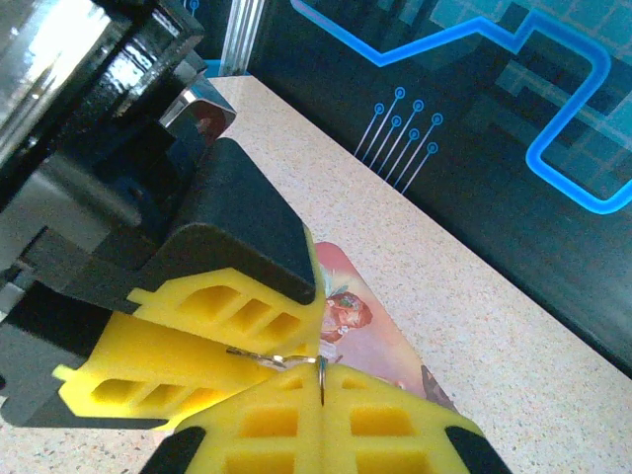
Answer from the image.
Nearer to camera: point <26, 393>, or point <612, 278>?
point <26, 393>

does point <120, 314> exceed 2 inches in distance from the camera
yes

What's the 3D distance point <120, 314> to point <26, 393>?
approximately 0.9 inches

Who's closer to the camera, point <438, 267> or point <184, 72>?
point <184, 72>

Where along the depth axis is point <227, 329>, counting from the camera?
approximately 3.4 inches

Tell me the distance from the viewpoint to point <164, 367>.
approximately 3.5 inches

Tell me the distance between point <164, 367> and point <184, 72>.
approximately 2.7 inches

